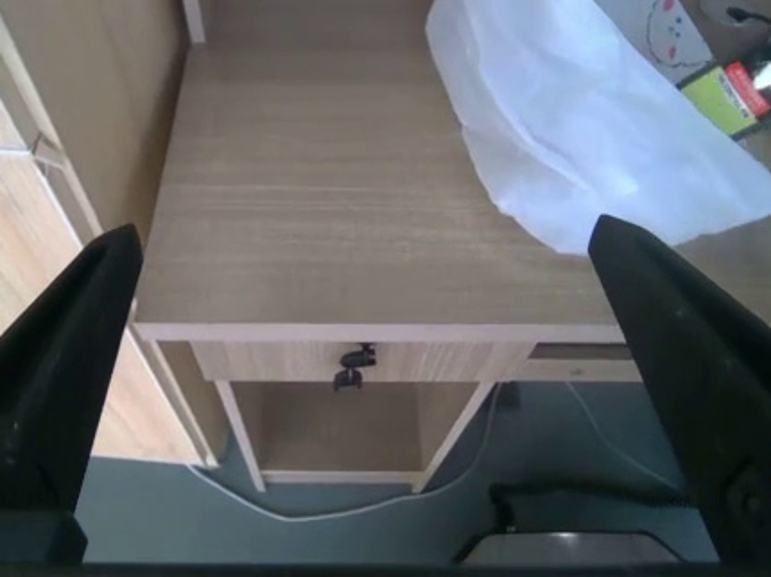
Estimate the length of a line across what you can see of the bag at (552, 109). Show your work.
True size ≈ 22.9 cm
Opposite edges: (471, 156), (696, 28)
Size in pixels = √((696 - 471)² + (156 - 28)²) = 259 px
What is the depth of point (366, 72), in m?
0.576
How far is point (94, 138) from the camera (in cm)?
44.0
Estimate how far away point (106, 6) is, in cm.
43.9
